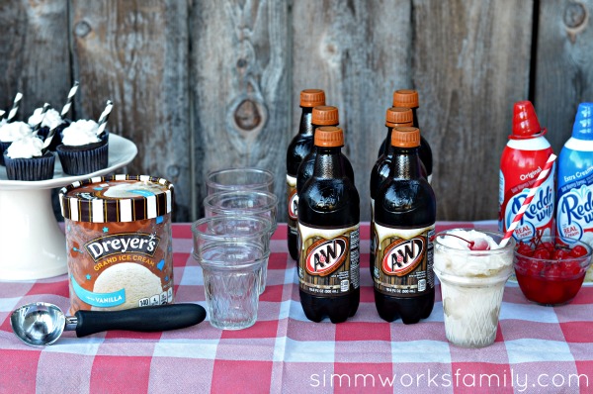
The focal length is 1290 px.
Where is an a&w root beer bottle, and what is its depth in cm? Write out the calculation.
Pixel: (328, 234)
Edges: (328, 127), (332, 321)
Size in the image = sqrt((332 - 328)**2 + (321 - 127)**2) = 194 px
True size ~ 20.8 cm
Distance = focal length * true size / size in the image = 1290 * 20.8 / 194 = 138.3 cm
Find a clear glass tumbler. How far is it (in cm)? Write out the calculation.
Pixel: (471, 288)
Edges: (470, 346), (472, 229)
Size in the image = sqrt((472 - 470)**2 + (346 - 229)**2) = 117 px
True size ~ 12.4 cm
Distance = focal length * true size / size in the image = 1290 * 12.4 / 117 = 136.7 cm
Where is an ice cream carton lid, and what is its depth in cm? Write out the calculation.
Pixel: (117, 199)
Edges: (59, 202), (172, 195)
Size in the image = sqrt((172 - 59)**2 + (202 - 195)**2) = 113 px
True size ~ 12.3 cm
Distance = focal length * true size / size in the image = 1290 * 12.3 / 113 = 140.4 cm
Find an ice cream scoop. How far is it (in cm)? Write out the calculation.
Pixel: (93, 322)
Edges: (10, 324), (204, 316)
Size in the image = sqrt((204 - 10)**2 + (324 - 316)**2) = 194 px
True size ~ 21.0 cm
Distance = focal length * true size / size in the image = 1290 * 21.0 / 194 = 139.6 cm
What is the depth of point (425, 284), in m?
1.40
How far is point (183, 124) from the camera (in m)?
1.85
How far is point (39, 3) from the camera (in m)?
1.79
